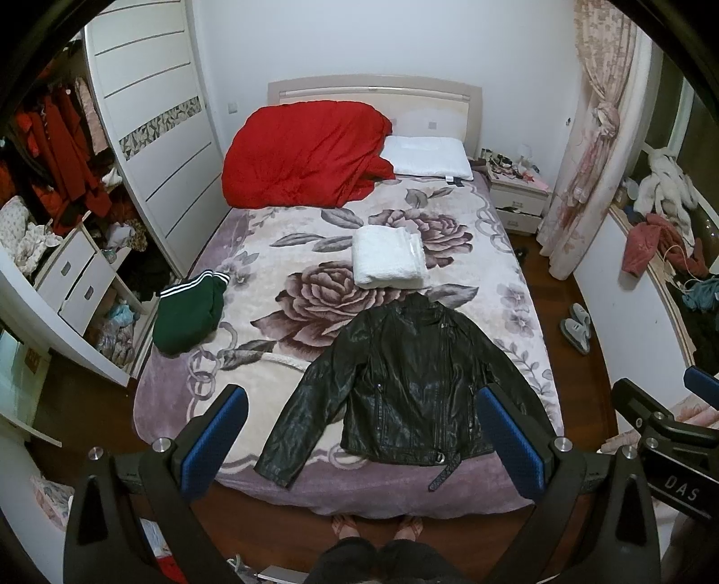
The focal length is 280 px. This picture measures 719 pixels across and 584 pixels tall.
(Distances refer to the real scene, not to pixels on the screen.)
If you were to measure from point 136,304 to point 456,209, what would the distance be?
1948mm

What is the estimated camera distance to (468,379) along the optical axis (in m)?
0.720

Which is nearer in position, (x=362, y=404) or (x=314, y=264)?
(x=362, y=404)

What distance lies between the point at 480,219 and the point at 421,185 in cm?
38.3

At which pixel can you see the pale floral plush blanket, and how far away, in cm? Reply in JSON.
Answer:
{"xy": [279, 251], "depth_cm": 110.0}

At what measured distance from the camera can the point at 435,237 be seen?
3.727 ft

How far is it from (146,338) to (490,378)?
1863 mm

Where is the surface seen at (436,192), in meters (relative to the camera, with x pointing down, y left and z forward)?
(-0.606, -0.405, 1.348)

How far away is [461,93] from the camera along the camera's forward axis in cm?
130.3

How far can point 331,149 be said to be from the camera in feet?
4.133

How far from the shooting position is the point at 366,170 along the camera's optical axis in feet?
4.316

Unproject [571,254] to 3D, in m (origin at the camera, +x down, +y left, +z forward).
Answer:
(-0.337, -1.366, 1.378)

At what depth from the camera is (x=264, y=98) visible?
4.829 feet

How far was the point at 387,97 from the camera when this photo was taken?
1396 mm

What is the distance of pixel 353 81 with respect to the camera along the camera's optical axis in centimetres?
133.3

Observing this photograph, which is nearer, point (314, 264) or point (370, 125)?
point (314, 264)

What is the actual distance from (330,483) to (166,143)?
1949mm

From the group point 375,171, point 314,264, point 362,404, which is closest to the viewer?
point 362,404

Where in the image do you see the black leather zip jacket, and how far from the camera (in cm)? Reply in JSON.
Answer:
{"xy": [404, 382], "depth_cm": 72.4}
